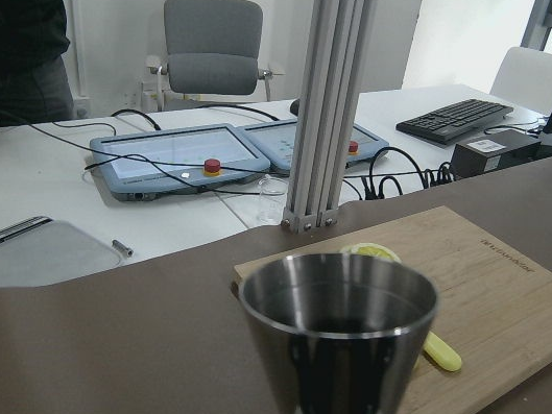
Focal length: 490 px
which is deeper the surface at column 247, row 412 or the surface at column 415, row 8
surface at column 415, row 8
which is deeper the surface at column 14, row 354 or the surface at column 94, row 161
surface at column 94, row 161
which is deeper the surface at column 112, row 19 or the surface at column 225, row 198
surface at column 112, row 19
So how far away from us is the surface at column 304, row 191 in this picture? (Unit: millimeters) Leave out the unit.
568
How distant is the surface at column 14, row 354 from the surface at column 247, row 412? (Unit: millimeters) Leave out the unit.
198
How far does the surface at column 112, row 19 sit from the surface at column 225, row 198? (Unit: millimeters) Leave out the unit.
1721
